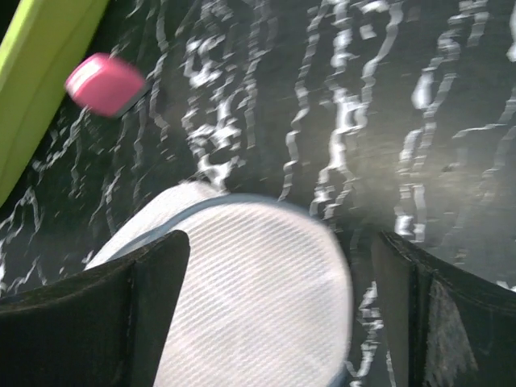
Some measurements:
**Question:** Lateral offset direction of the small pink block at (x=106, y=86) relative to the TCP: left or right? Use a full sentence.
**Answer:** The small pink block at (x=106, y=86) lies to the gripper's left.

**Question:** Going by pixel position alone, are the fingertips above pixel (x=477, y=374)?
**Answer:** Yes.

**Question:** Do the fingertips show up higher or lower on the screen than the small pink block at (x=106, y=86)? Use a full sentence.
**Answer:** In the photo, the fingertips appear lower than the small pink block at (x=106, y=86).

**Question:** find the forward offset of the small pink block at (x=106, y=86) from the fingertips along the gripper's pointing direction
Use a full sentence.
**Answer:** Measured along the approach axis, the fingertips are short of the small pink block at (x=106, y=86) by 16.1 cm.

